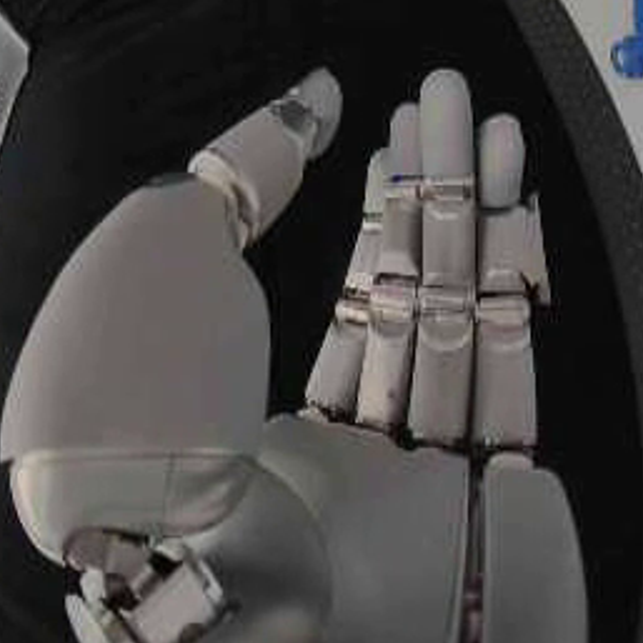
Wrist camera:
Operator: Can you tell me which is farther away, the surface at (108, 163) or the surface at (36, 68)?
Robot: The surface at (36, 68)
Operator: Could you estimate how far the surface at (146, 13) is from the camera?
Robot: Around 35.7 in
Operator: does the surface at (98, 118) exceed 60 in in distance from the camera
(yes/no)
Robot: No
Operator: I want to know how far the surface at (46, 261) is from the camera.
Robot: Around 32.1 in
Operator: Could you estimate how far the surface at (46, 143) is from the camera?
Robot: Around 35.9 in
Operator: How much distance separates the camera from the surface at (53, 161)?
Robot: Around 34.7 in
